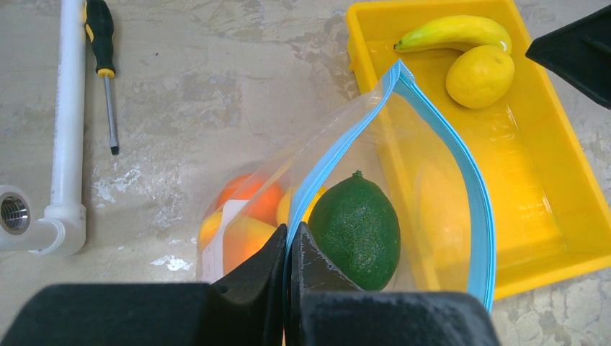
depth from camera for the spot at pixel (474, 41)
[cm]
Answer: approx. 40.4 centimetres
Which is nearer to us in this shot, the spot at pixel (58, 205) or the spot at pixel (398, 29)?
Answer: the spot at pixel (58, 205)
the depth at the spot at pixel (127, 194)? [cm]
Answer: approx. 34.4 centimetres
